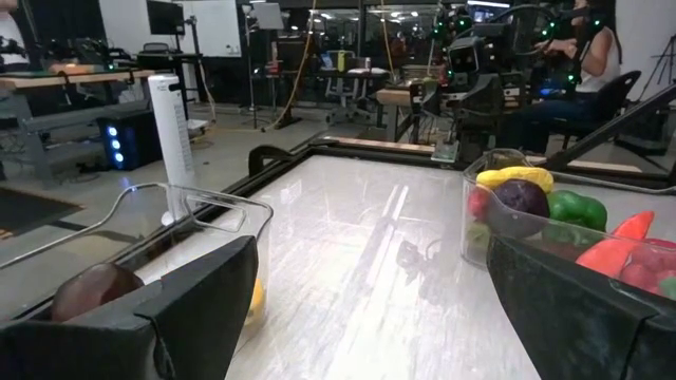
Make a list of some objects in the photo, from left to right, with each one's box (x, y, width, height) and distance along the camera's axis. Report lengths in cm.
- clear plastic bin: [0, 183, 273, 164]; 37.7 cm
- black computer tower: [98, 110, 65, 61]; 308.5 cm
- white cylindrical container: [148, 75, 47, 150]; 193.7 cm
- whiteboard: [176, 0, 66, 57]; 453.1 cm
- black monitor: [285, 8, 26, 24]; 437.5 cm
- clear plastic bin: [461, 150, 215, 150]; 30.8 cm
- red fruit: [468, 187, 22, 35]; 38.8 cm
- purple round vegetable: [487, 179, 62, 60]; 37.5 cm
- green bell pepper: [543, 190, 64, 56]; 39.7 cm
- orange carrot: [576, 211, 79, 68]; 32.6 cm
- red fruit: [630, 245, 36, 27]; 30.6 cm

